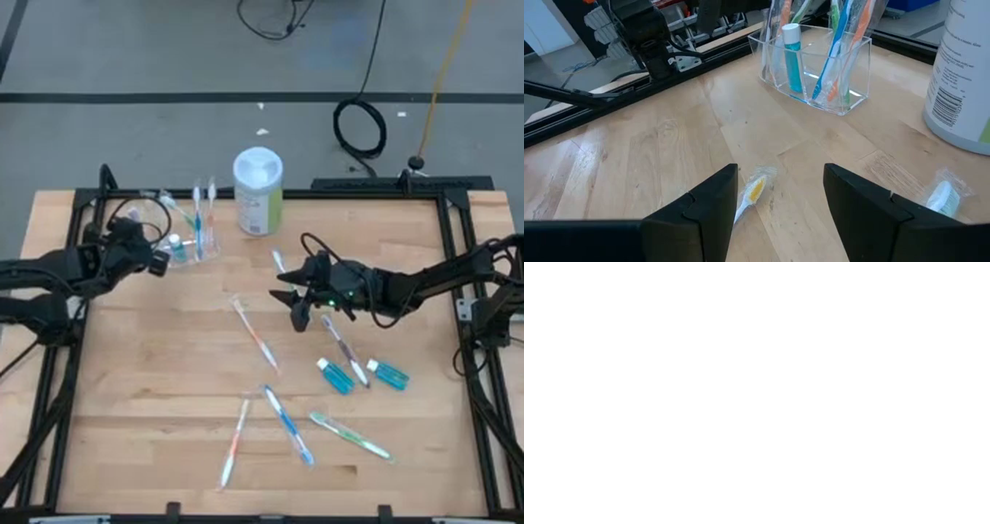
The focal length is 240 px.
The straight-line distance between the gripper tips and the yellow-orange handle at [751, 192] is 12.2 cm.
